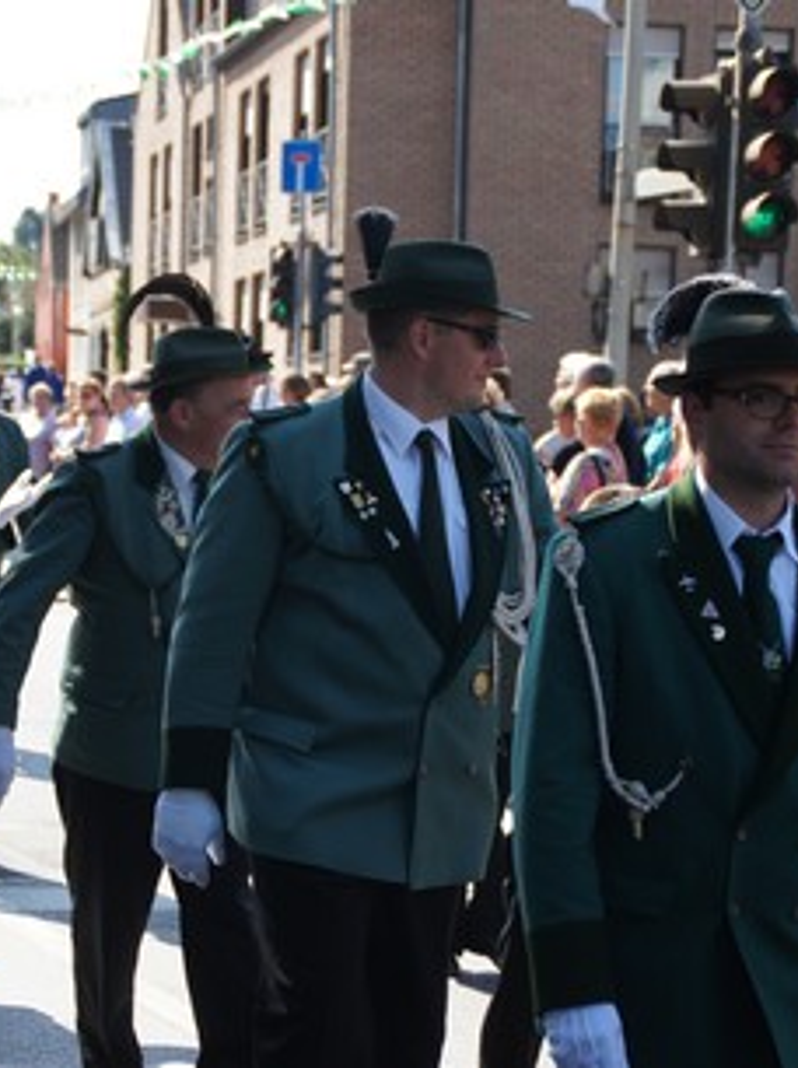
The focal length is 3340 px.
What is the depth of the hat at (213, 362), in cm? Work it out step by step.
Edge pixels: (140, 381), (270, 355)
Physical span ≈ 28.2 cm
Apparent span = sqrt((270 - 140)^2 + (381 - 355)^2) = 133 px
Depth = focal length * physical span / apparent span = 3340 * 28.2 / 133 = 708.2 cm
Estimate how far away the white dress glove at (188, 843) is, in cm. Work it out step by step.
Edge pixels: (197, 789), (197, 886)
Physical span ≈ 16.5 cm
Apparent span = 886 - 789 = 97 px
Depth = focal length * physical span / apparent span = 3340 * 16.5 / 97 = 568.1 cm
